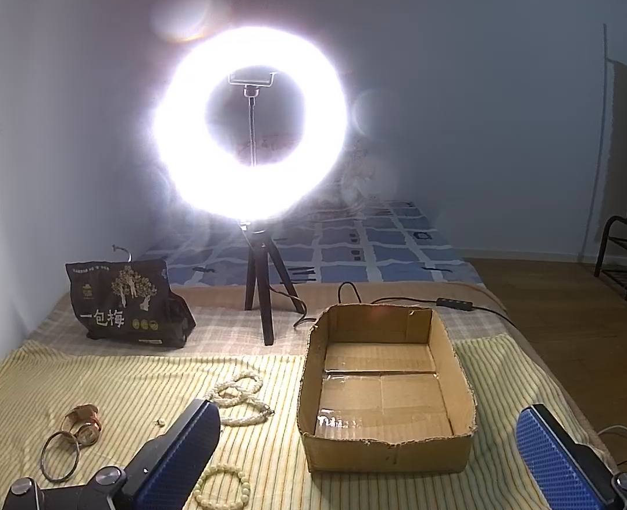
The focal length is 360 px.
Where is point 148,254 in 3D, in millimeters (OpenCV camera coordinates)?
(-550, -14, 1099)

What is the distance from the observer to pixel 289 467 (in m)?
0.323

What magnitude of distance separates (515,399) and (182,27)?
1.656m

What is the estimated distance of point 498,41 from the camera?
144.8 centimetres

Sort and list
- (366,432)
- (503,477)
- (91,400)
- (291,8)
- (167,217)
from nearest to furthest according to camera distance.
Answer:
1. (503,477)
2. (366,432)
3. (91,400)
4. (167,217)
5. (291,8)

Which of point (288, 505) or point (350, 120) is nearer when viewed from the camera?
point (288, 505)

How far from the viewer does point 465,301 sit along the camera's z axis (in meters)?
0.666

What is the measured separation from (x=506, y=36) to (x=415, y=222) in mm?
1208

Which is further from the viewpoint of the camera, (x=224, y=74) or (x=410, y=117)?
(x=410, y=117)

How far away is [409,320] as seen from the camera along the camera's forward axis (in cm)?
51.5

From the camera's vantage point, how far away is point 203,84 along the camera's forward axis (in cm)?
47.4

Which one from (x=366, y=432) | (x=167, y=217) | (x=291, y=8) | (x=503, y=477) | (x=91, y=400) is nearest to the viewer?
(x=503, y=477)

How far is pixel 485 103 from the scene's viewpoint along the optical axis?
62.01 inches

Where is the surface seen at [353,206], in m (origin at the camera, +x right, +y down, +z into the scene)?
(0.148, -0.180, 1.330)

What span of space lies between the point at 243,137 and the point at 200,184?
3.78 inches

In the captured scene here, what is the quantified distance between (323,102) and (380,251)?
1.971 ft

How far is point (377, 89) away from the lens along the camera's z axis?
160.8 centimetres

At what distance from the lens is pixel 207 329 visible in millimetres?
605

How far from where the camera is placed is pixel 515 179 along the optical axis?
5.543 feet

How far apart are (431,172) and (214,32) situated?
1348mm

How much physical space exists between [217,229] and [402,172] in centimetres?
95.8

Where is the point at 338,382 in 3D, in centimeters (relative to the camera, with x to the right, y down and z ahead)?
(3.1, 16.5, 44.4)

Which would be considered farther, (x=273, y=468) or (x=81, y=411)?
(x=81, y=411)
